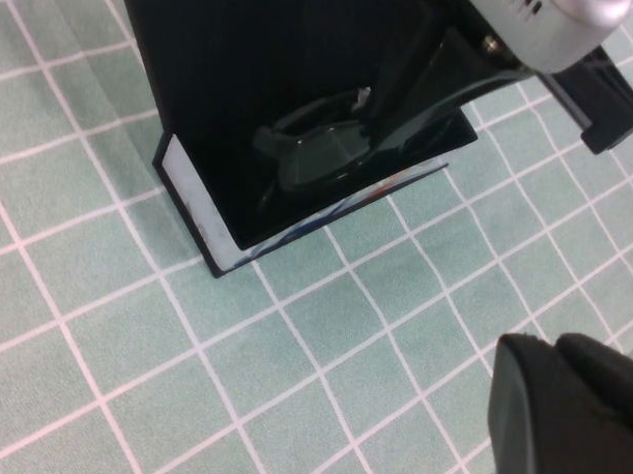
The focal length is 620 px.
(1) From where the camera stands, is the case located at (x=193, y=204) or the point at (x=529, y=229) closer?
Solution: The case located at (x=193, y=204).
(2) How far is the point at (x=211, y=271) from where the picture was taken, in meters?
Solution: About 0.301 meters.
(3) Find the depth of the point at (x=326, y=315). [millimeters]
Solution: About 319 millimeters.
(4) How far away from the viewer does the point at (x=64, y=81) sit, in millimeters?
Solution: About 306 millimeters.
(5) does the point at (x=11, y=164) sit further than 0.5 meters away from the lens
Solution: No.
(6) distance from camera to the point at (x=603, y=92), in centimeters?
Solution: About 21.5 centimeters.
